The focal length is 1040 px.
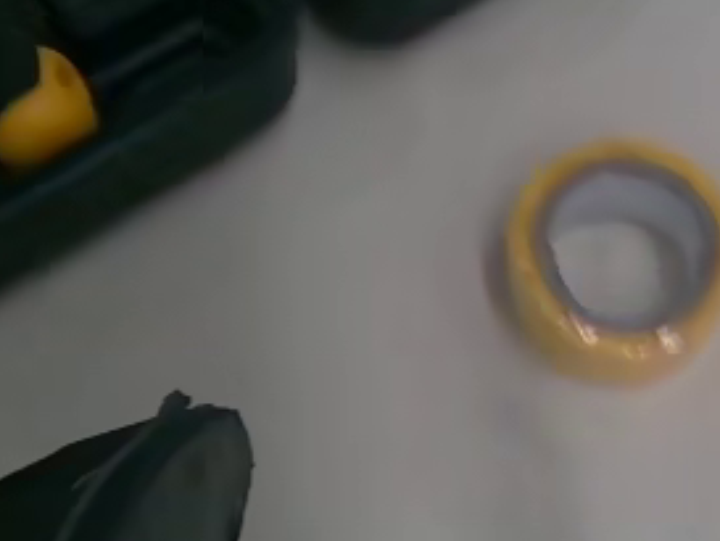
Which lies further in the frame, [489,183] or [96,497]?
[489,183]

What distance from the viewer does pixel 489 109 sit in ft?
0.74

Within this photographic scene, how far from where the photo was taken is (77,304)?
21.3 cm

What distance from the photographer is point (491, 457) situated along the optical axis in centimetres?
19.5

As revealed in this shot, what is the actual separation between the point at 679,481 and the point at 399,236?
7.5 centimetres

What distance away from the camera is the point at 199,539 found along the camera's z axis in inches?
3.46

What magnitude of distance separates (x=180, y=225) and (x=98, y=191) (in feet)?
0.06

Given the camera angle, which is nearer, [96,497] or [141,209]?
[96,497]

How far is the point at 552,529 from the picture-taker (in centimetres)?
18.9

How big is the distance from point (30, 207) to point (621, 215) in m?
0.11

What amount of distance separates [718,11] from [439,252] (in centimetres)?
9.1

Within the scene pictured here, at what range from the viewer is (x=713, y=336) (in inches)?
7.95

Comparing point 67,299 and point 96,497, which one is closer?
point 96,497

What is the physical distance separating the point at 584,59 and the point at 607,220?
41mm

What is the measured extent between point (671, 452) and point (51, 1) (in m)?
0.15

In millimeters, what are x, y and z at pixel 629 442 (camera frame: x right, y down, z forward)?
(52, 33, 195)

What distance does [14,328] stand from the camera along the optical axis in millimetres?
211

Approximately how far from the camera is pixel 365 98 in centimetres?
22.9

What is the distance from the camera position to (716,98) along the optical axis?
0.23 metres

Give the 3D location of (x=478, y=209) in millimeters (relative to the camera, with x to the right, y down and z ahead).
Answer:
(25, -13, 216)

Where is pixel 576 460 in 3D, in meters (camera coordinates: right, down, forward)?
(0.041, 0.037, 0.194)
